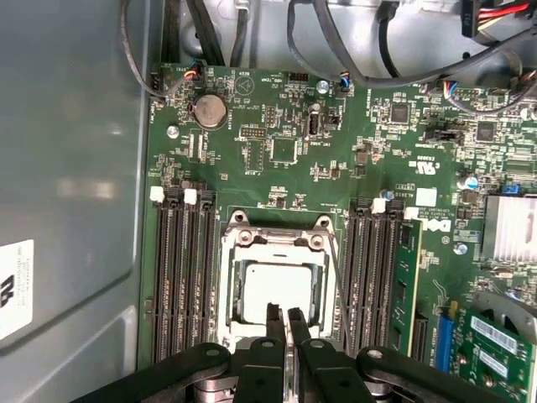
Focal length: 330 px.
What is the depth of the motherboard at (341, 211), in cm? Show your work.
Real span: about 17.0 cm
Endpoints: (336, 343), (346, 85)
Apparent span = sqrt((346 - 336)^2 + (343 - 85)^2) = 258 px
Distance from the camera = focal length * real span / apparent span = 330 * 17.0 / 258 = 21.7 cm
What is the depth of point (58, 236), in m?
0.134
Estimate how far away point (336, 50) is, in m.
0.172
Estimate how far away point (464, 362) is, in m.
0.201
